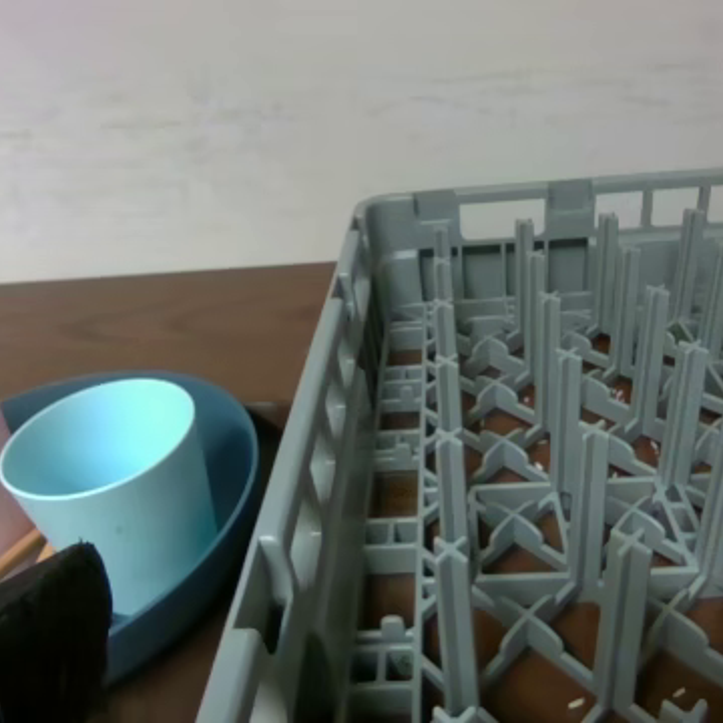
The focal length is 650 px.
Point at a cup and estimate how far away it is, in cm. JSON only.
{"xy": [103, 428], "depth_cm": 29.3}
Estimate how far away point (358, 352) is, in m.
0.340
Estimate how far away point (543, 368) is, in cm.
39.1
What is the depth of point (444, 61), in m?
0.521
